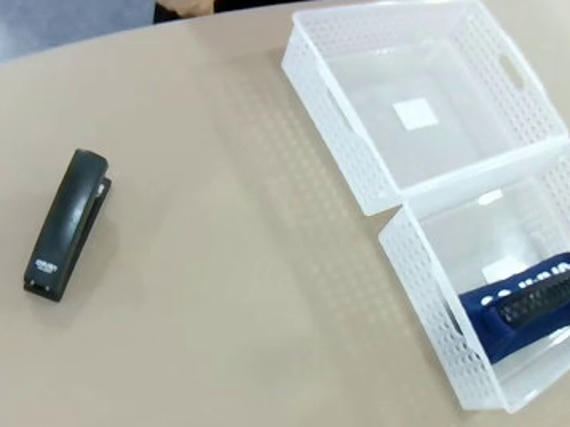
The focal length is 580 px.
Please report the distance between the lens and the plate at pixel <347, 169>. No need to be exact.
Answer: No plate visible
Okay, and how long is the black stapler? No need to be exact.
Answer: Approx. 12 cm
